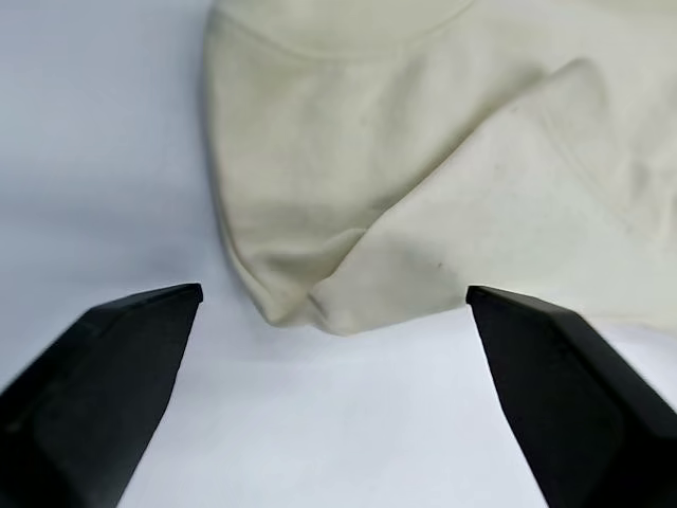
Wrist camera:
How far is pixel x=530, y=86 from where the picture was taken? (in cm)

12.1

What is the depth value of pixel x=607, y=216? (in cm)

13.6

Guess how far pixel x=545, y=477 is from the lens. (in cm)

6.6

